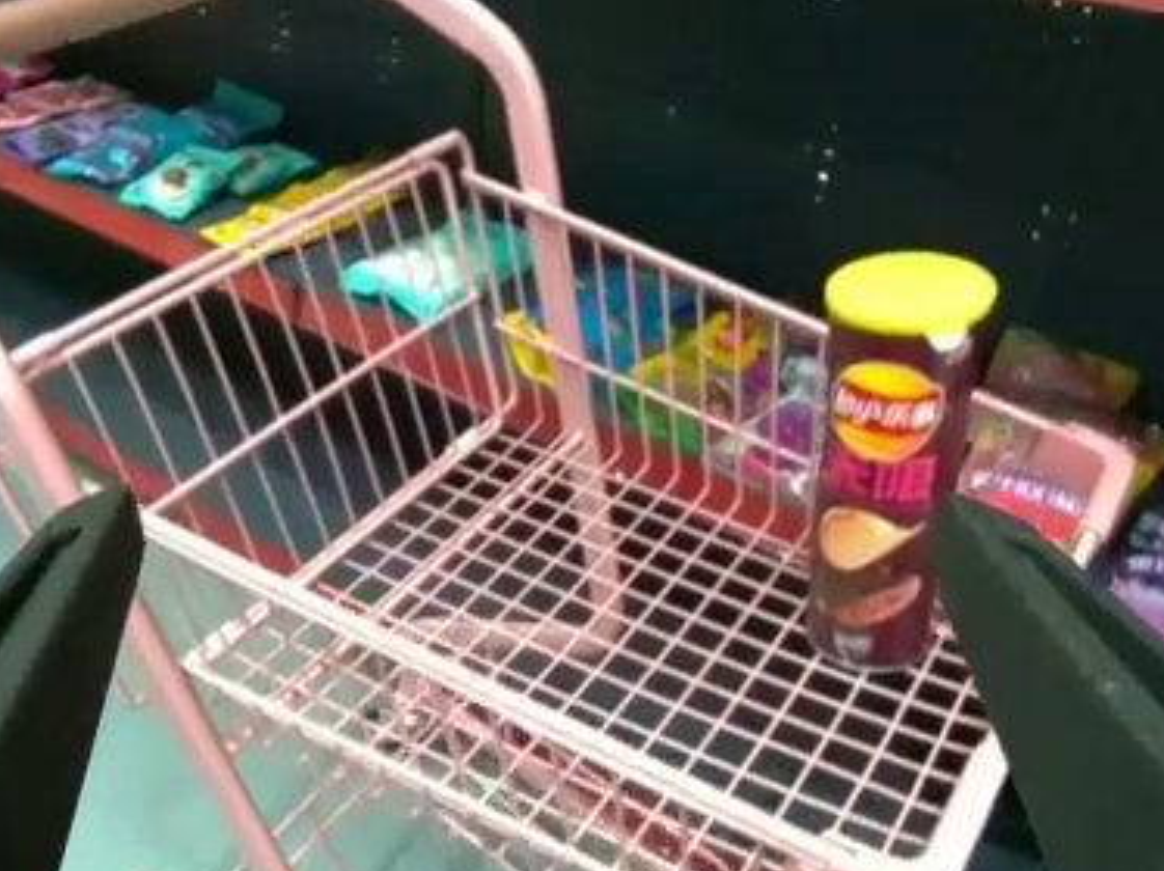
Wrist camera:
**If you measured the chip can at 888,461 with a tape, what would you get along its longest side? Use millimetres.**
206 mm

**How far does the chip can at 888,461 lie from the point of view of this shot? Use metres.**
0.455 m

